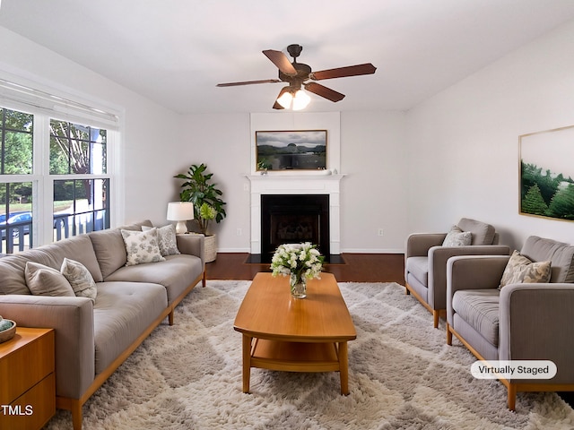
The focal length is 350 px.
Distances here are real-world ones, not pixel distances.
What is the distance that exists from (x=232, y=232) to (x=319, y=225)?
1551 millimetres

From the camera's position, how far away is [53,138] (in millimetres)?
3314

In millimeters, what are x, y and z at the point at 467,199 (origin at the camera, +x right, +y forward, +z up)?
(2133, 4156, 185)

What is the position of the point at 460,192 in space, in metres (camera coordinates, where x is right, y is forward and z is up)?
(2.14, 4.33, 0.28)

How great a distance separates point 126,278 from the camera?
125 inches

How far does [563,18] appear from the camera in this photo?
2564mm

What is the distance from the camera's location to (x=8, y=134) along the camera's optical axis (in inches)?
111

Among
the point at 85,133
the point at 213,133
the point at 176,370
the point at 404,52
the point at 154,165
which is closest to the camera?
the point at 176,370

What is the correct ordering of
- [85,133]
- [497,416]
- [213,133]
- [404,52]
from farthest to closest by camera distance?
[213,133], [85,133], [404,52], [497,416]

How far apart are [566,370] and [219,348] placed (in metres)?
2.26

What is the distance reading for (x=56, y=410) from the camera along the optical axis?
6.55 feet

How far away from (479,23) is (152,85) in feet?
11.4

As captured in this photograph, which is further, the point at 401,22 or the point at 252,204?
the point at 252,204

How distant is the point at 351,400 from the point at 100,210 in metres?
3.48

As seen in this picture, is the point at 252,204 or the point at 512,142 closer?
the point at 512,142

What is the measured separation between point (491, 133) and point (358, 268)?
8.37 feet

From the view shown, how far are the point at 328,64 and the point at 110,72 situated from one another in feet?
7.50

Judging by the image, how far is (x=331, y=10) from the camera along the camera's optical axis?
2.39 meters

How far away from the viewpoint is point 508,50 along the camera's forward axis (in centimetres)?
321

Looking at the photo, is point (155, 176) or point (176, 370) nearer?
point (176, 370)

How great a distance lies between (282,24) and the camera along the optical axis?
8.54ft

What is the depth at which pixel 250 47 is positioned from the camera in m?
3.05

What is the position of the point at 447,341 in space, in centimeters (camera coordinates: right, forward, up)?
(130, 285, -103)
